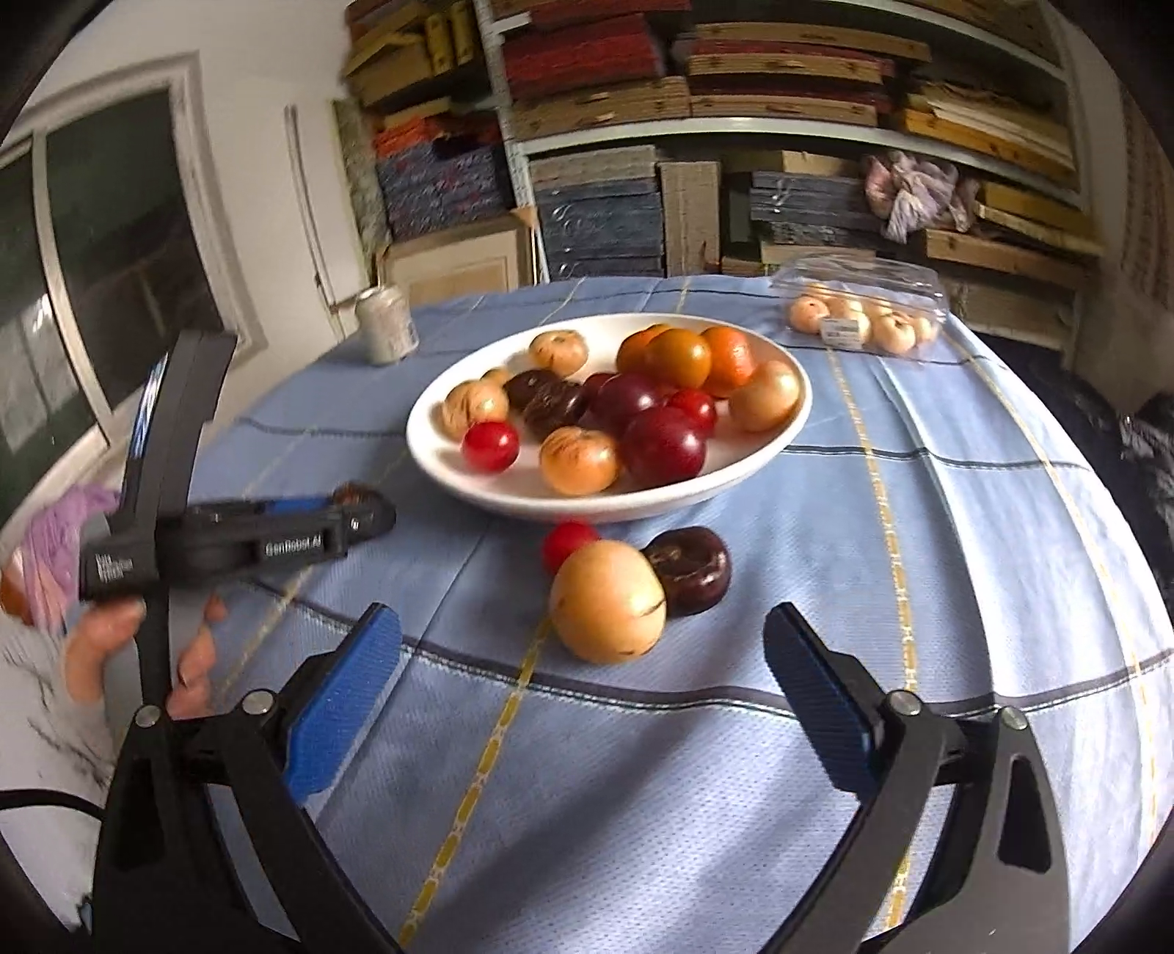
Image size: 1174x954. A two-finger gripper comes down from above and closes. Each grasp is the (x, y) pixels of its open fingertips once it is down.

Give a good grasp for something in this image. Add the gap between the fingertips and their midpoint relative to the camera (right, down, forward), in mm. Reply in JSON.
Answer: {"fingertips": [[531, 638], [686, 607]], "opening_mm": 62, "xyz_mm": [12, 55, 170]}

